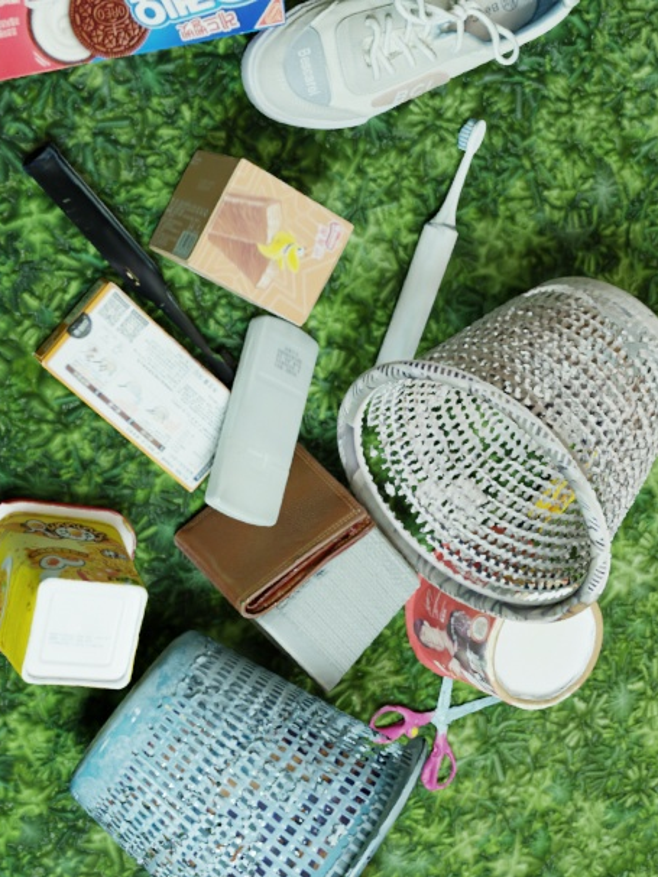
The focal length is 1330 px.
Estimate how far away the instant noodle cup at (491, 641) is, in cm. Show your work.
Edges: (404, 618), (601, 649)
True size parallel to the image plane ~ 16.2 cm
Size in the image = sqrt((601 - 404)**2 + (649 - 618)**2) = 199 px
Distance = focal length * true size / size in the image = 1330 * 16.2 / 199 = 108.3 cm
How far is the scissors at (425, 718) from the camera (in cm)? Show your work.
Edges: (487, 696), (430, 791)
True size parallel to the image plane ~ 9.6 cm
Size in the image = sqrt((487 - 430)**2 + (791 - 696)**2) = 111 px
Distance = focal length * true size / size in the image = 1330 * 9.6 / 111 = 115.0 cm
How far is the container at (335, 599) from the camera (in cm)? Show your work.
Edges: (291, 657), (406, 561)
True size parallel to the image plane ~ 11.6 cm
Size in the image = sqrt((406 - 291)**2 + (657 - 561)**2) = 150 px
Distance = focal length * true size / size in the image = 1330 * 11.6 / 150 = 102.9 cm
